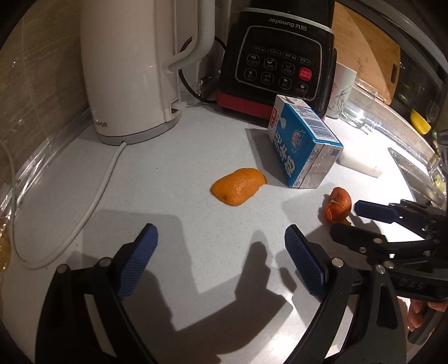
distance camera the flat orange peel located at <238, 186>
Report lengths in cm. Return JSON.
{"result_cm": 16.1}
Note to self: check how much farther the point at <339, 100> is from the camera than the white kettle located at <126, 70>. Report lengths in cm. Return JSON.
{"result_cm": 15.2}
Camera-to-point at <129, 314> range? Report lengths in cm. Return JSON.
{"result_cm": 8.5}
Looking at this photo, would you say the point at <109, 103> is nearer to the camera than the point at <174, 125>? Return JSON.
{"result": true}
